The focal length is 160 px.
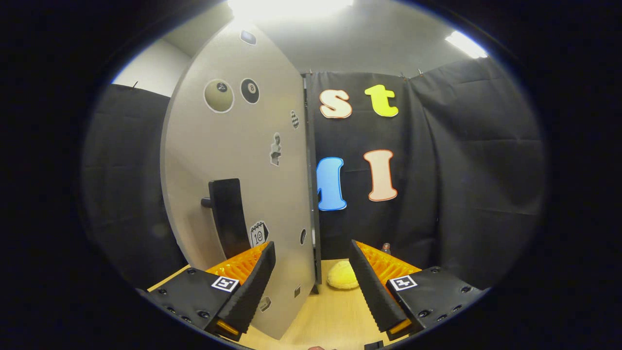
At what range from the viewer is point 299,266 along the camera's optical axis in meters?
0.367

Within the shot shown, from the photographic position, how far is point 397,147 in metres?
0.809

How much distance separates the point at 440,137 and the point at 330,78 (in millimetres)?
807

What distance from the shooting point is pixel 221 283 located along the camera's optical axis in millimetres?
60

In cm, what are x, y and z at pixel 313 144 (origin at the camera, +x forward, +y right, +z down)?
(42.7, -0.6, -11.7)

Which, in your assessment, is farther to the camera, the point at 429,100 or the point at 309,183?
the point at 429,100

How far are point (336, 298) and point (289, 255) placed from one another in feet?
1.203

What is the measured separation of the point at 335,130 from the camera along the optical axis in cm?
84.9

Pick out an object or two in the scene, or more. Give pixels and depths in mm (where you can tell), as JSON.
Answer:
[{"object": "soft yellow shoe", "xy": [342, 275], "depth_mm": 537}, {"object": "grey sticker-covered cabinet door", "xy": [238, 160]}, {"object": "pale wooden table", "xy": [330, 316]}]

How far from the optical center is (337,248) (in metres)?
0.869

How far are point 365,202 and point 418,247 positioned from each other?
0.531 metres

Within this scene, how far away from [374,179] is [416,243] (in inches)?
22.41

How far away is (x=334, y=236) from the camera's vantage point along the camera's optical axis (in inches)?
33.95

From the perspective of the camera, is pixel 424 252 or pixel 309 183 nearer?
pixel 309 183

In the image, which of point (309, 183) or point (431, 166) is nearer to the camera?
point (309, 183)

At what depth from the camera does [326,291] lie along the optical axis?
0.493 meters

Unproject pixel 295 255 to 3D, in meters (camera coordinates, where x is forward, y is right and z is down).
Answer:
(0.355, -0.050, 0.211)

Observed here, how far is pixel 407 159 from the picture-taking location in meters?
0.803
